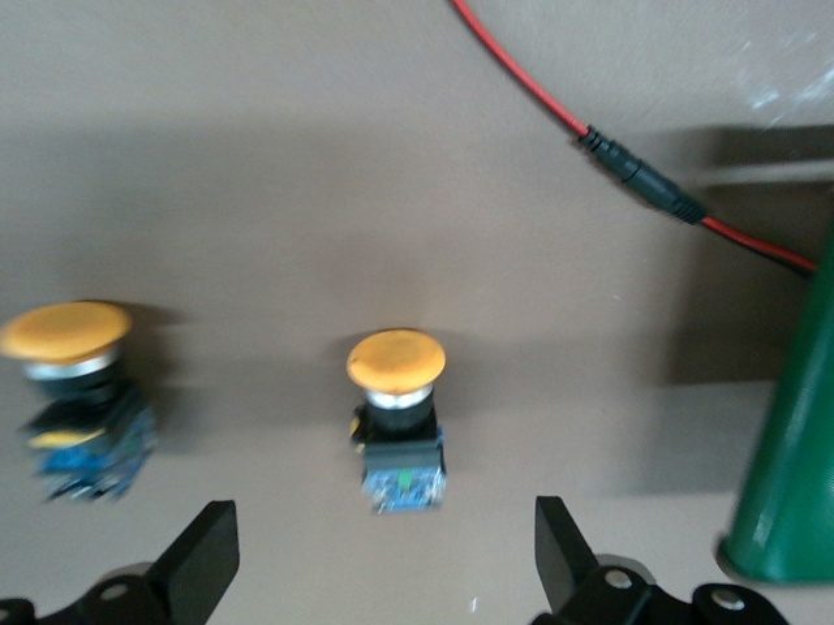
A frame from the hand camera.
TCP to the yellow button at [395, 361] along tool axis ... 0.040 meters
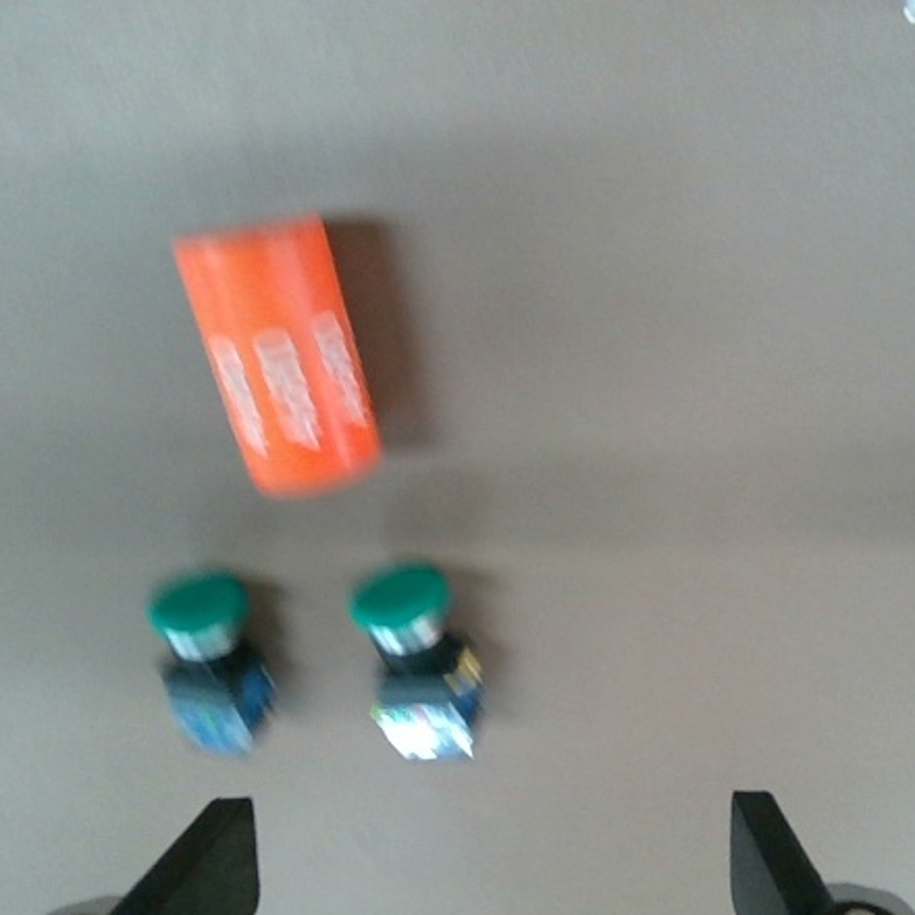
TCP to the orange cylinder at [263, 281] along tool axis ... 0.087 meters
